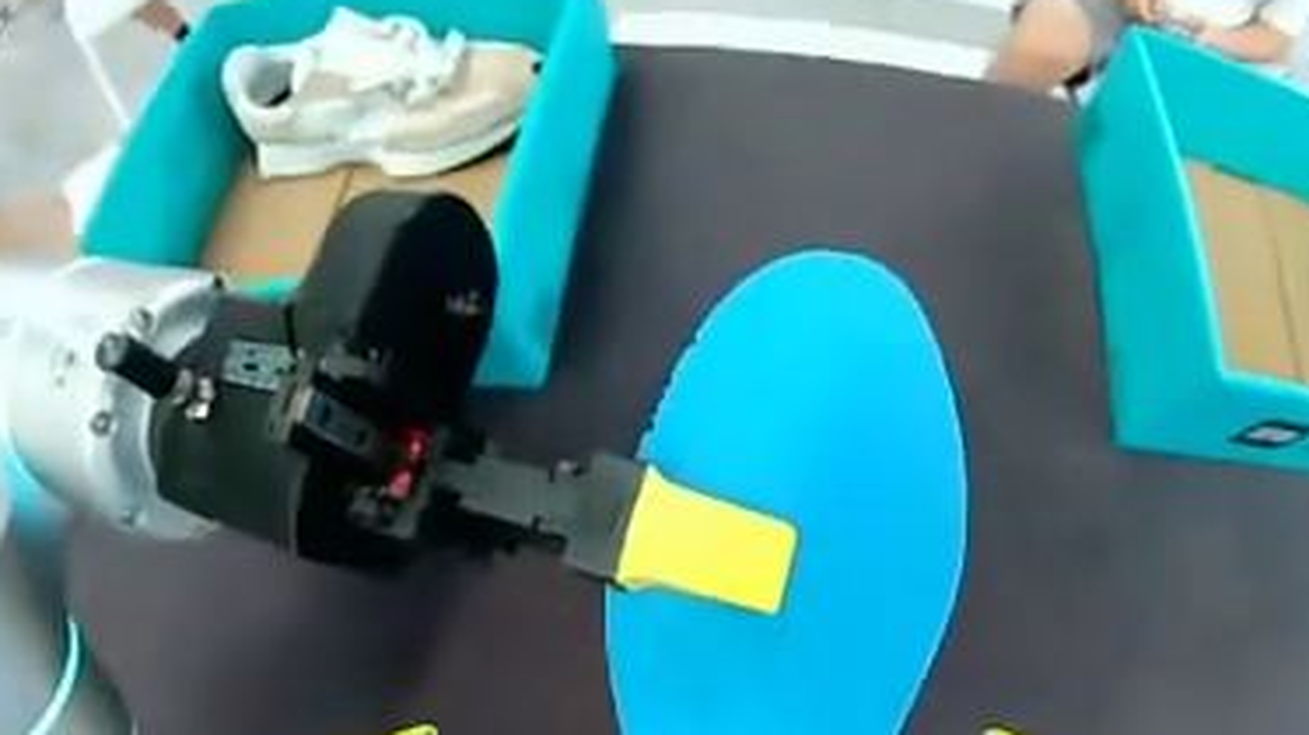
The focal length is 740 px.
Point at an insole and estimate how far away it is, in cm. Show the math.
Location: (785, 666)
Endpoints: (606, 618), (919, 693)
Span in the image = sqrt((919 - 606)^2 + (693 - 618)^2) = 322 px
Real span ≈ 8.0 cm
Distance from the camera = focal length * real span / span in the image = 740 * 8.0 / 322 = 18.4 cm
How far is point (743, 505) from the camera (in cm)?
18.1
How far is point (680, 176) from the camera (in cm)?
53.6
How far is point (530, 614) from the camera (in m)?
0.461
